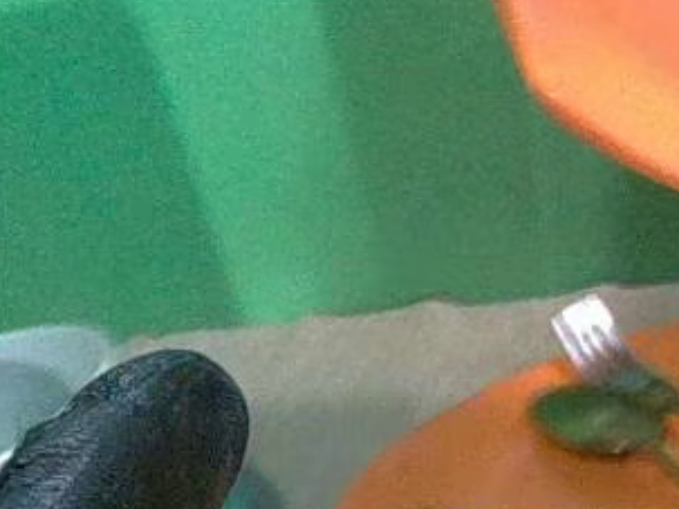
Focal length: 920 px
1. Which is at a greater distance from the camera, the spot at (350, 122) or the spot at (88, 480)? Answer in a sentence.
As for the spot at (350, 122) and the spot at (88, 480), the farther away is the spot at (350, 122).
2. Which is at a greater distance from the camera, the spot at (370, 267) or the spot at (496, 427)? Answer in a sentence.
As for the spot at (370, 267) and the spot at (496, 427), the farther away is the spot at (370, 267).
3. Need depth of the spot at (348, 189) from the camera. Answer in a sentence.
The range from the camera to the spot at (348, 189) is 42.0 centimetres.
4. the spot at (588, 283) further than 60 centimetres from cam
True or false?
false
